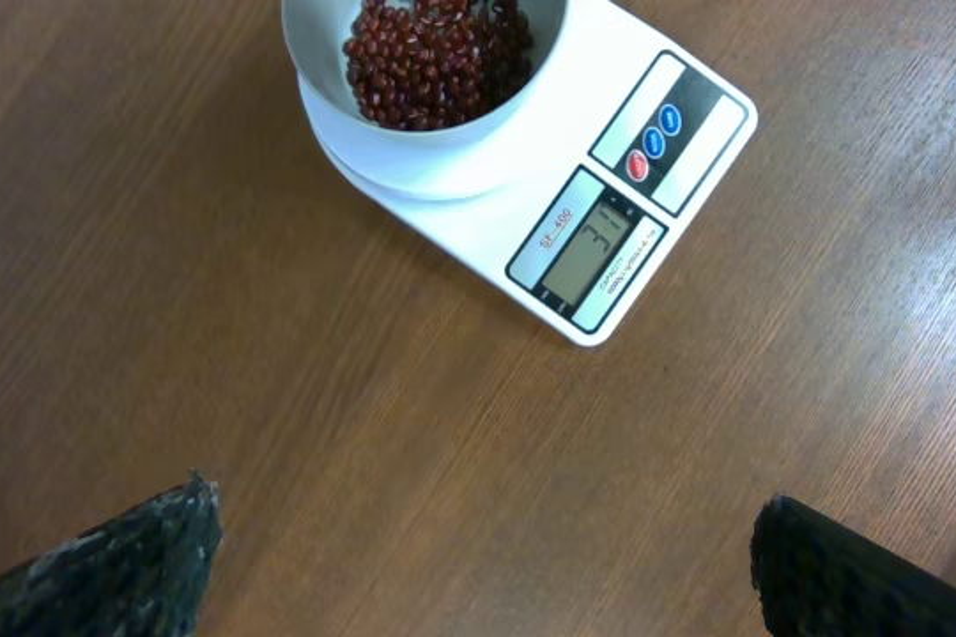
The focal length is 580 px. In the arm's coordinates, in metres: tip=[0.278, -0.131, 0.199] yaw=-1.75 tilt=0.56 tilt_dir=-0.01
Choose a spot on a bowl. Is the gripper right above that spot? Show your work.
Bowl: pixel (310, 38)
Going straight down, the gripper lands at: (534, 422)
Offset right in the picture ≈ -0.096 m
Offset up in the picture ≈ 0.173 m
Picture right, in the arm's axes = (cos(yaw), sin(yaw)) = (cos(-1.75), sin(-1.75)) = (-0.178, -0.984)
Picture up, in the arm's axes = (-sin(yaw), cos(yaw)) = (0.984, -0.178)
Move = offset right * picture right + offset up * picture up = -0.096 * (-0.178, -0.984) + 0.173 * (0.984, -0.178) = (0.187, 0.064) m
New position = tip + move = (0.278, -0.131) + (0.187, 0.064) = (0.465, -0.067) m
Length of the move = sqrt(0.187^2 + 0.064^2) = 0.198 m
Lined up (within 0.02 m)? 0.198 >= 0.02, so no
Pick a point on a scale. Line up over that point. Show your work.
Scale: pixel (597, 168)
Going straight down, the gripper lands at: (534, 422)
Offset right in the picture ≈ 0.033 m
Offset up in the picture ≈ 0.129 m
Picture right, in the arm's axes = (cos(yaw), sin(yaw)) = (cos(-1.75), sin(-1.75)) = (-0.178, -0.984)
Picture up, in the arm's axes = (-sin(yaw), cos(yaw)) = (0.984, -0.178)
Move = offset right * picture right + offset up * picture up = 0.033 * (-0.178, -0.984) + 0.129 * (0.984, -0.178) = (0.121, -0.055) m
New position = tip + move = (0.278, -0.131) + (0.121, -0.055) = (0.399, -0.186) m
Length of the move = sqrt(0.121^2 + (-0.055)^2) = 0.133 m
Lined up before the move (within 0.02 m)? 0.133 >= 0.02, so no
